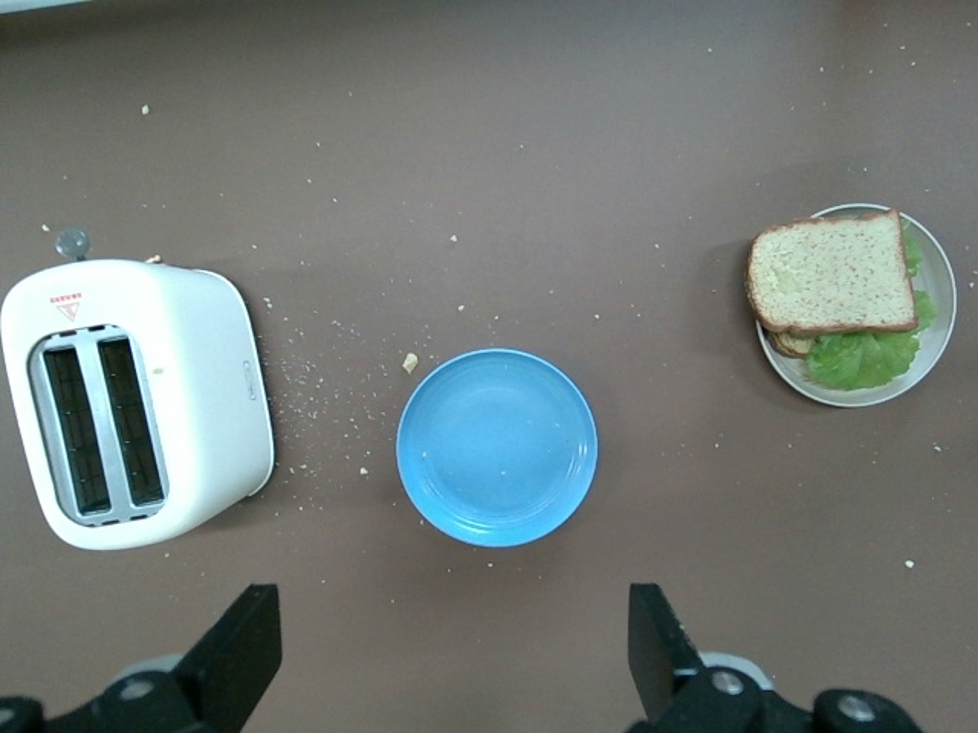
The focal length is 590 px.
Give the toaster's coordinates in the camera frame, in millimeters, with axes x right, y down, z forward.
-279, -2, 455
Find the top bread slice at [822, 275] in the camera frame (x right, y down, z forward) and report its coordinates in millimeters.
302, -90, 541
